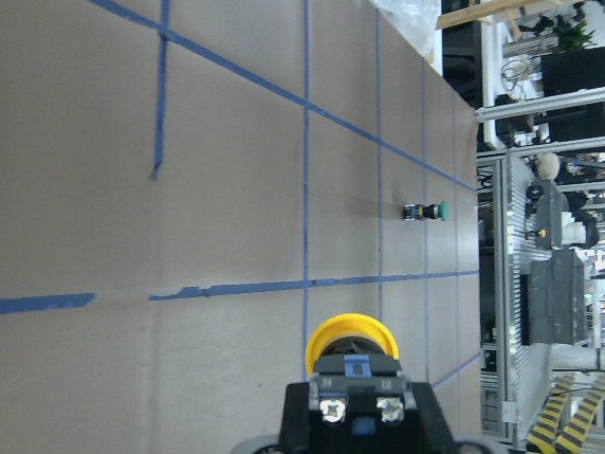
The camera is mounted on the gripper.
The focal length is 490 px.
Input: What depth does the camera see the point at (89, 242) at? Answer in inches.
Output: roughly 16.7 inches
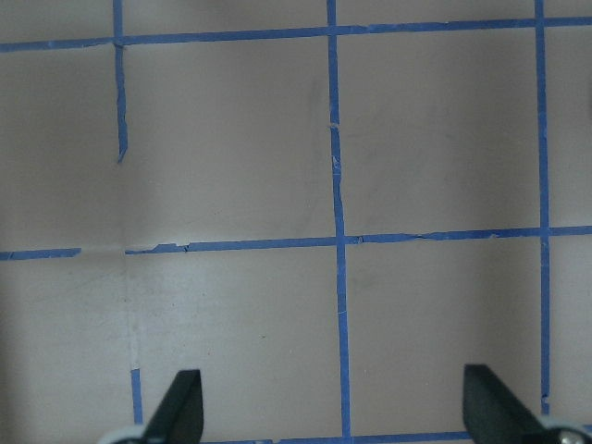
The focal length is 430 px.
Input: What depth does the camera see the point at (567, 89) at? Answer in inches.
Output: roughly 19.2 inches
